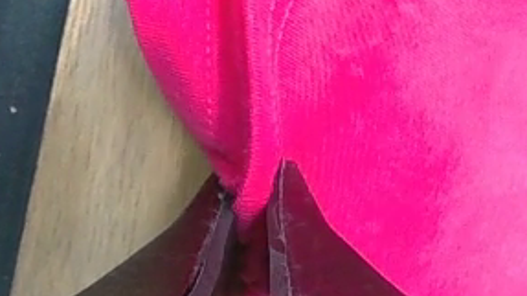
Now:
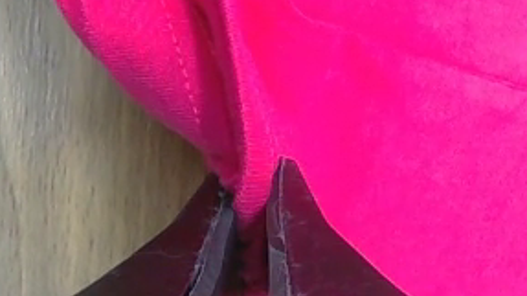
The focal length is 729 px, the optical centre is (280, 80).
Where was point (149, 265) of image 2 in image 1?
on the gripper
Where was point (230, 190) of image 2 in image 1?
on the gripper
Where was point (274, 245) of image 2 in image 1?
on the gripper
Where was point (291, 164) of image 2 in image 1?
on the gripper
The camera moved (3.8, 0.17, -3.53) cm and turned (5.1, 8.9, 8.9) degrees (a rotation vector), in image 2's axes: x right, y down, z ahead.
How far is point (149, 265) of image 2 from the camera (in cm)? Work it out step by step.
In image 1: it moves with the camera, so can't triangulate
Estimated depth ≈ 9.0 cm
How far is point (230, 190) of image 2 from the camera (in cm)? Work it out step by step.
In image 1: it moves with the camera, so can't triangulate
Estimated depth ≈ 12.3 cm
